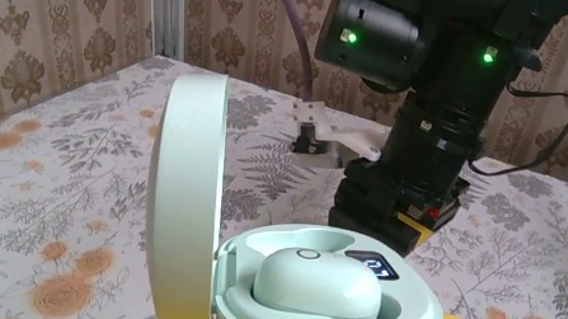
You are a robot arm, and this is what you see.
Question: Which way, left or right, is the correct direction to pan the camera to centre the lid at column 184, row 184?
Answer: left

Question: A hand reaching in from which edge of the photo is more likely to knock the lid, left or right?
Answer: left

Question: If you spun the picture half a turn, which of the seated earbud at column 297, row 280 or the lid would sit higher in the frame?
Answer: the seated earbud

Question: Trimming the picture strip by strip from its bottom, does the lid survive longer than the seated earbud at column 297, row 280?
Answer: yes

